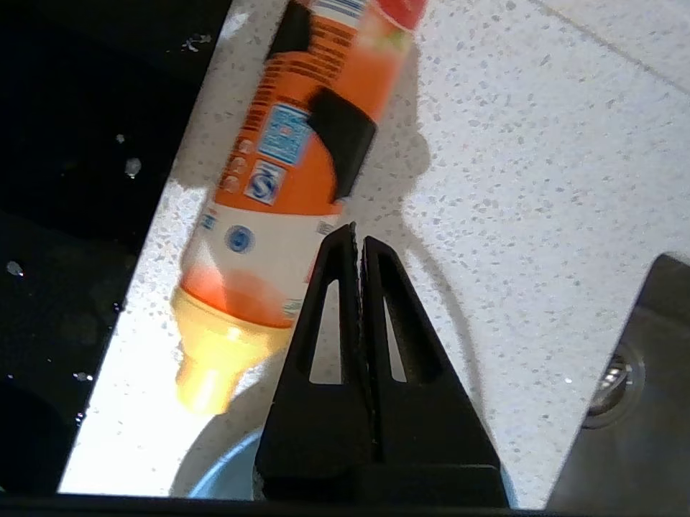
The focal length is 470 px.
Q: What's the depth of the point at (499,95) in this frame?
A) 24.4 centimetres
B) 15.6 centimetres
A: A
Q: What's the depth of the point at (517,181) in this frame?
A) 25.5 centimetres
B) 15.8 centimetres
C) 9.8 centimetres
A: A
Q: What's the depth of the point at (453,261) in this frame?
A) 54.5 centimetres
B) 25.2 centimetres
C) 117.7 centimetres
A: B
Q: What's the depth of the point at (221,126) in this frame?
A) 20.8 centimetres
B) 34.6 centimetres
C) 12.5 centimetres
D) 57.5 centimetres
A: A
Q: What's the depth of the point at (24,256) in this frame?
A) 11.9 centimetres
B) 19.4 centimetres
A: B
